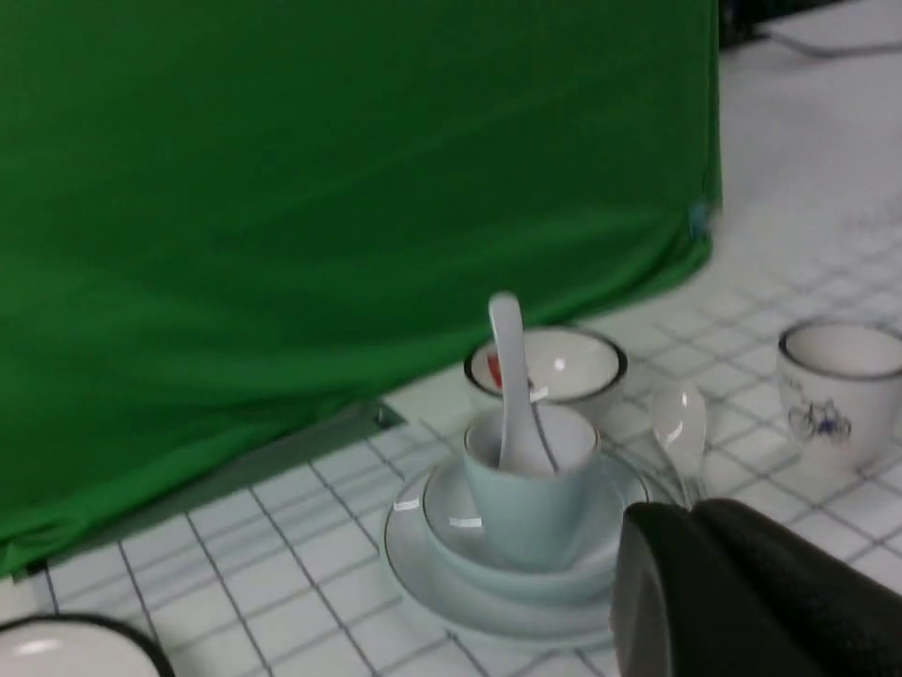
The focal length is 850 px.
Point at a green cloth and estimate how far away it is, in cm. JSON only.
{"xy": [146, 222], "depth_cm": 57.0}
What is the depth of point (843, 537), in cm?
49.9
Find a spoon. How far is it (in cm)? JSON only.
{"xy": [676, 407], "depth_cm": 59.9}
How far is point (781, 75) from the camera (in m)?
1.463
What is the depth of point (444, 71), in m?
0.640
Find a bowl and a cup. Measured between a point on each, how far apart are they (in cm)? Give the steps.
Bowl: at (575, 358), depth ≈ 63.6 cm
Cup: at (847, 360), depth ≈ 55.0 cm
Gap across the image ≈ 15.2 cm
Depth gap = 63.6 - 55.0 = 8.6 cm
Straight-line distance = √(gap across the image² + depth gap²) = √(15.2² + 8.6²) = 17.5 cm
